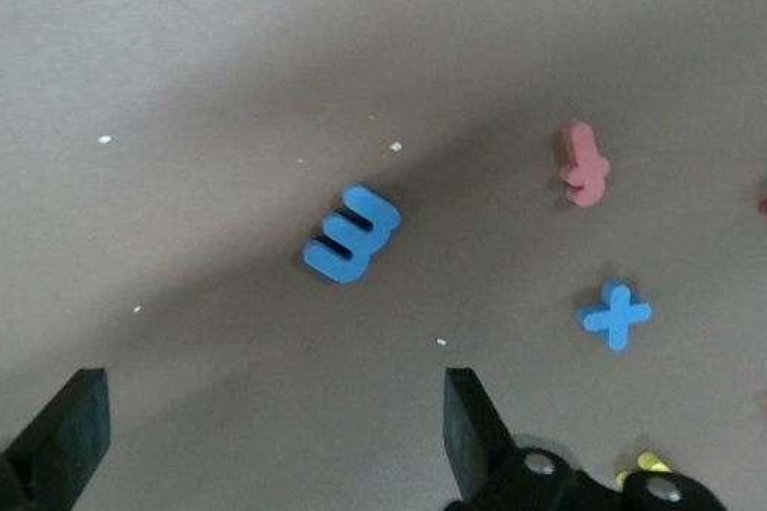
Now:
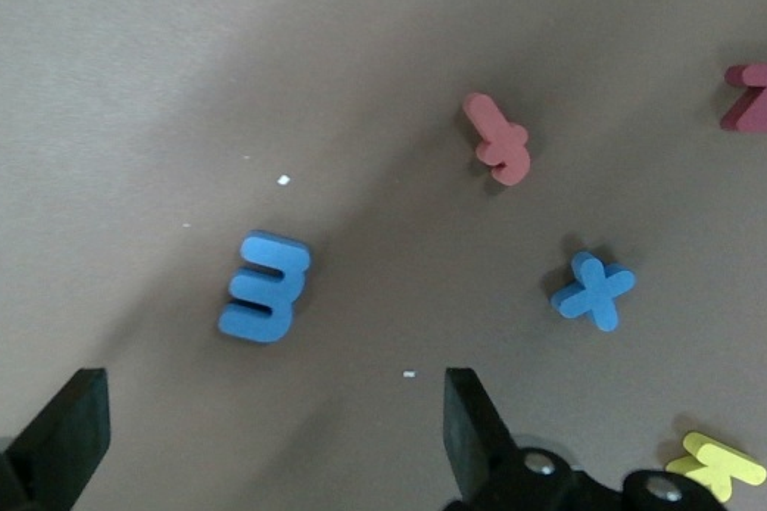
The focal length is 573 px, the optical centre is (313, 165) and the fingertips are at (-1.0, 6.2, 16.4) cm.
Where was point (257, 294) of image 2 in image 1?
[345, 238]
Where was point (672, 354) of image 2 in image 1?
[656, 383]
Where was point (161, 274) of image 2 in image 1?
[265, 197]
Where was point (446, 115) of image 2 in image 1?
[546, 134]
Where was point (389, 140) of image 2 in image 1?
[493, 139]
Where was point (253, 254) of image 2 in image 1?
[353, 202]
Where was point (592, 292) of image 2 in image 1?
[614, 314]
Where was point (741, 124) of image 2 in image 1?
out of view
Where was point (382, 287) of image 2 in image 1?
[446, 261]
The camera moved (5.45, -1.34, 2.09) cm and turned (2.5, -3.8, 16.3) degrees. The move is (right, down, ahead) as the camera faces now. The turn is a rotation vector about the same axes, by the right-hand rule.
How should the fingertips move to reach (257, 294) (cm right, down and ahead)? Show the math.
In image 1: (345, 238)
Lens distortion: small
Corrected for the turn = (345, 238) rotated by (-2.5, 3.8, -16.3) degrees = (406, 246)
Parallax in x = 406 - 257 = 149 px
Pixels from centre = 406 - 313 = 93 px
Depth = (focal length * move right - pixels from centre * move ahead) / parallax = (573 * 5.45 - 93 * 2.09) / 149 = (3122.85 - 194.37) / 149 = 2928.48 / 149 = 19.7 cm
Right of the camera = (x - centre x) * depth / focal length = (257 - 313) * 19.7 / 573 = -1.9 cm
Down from the camera = (y - centre y) * depth / focal length = (294 - 165) * 19.7 / 573 = 4.4 cm
From the fingertips = (right, down, depth) - fingertips = (-1.9, 4.4, 19.7) - (-1.0, 6.2, 16.4) = (-0.9, -1.8, 3.3) cm
Between the fingers? no
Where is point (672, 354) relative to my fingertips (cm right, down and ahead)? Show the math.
In image 1: (656, 383)
Lens distortion: small
Corrected for the turn = (656, 383) rotated by (-2.5, 3.8, -16.3) degrees = (770, 305)
Parallax in x = 770 - 672 = 98 px
Pixels from centre = 770 - 313 = 457 px
Depth = (focal length * move right - pixels from centre * move ahead) / parallax = (573 * 5.45 - 457 * 2.09) / 98 = (3122.85 - 955.13) / 98 = 2167.72 / 98 = 22.1 cm
Right of the camera = (x - centre x) * depth / focal length = (672 - 313) * 22.1 / 573 = 13.8 cm
Down from the camera = (y - centre y) * depth / focal length = (354 - 165) * 22.1 / 573 = 7.3 cm
From the fingertips = (right, down, depth) - fingertips = (13.8, 7.3, 22.1) - (-1.0, 6.2, 16.4) = (14.8, 1.1, 5.7) cm
Between the fingers? no
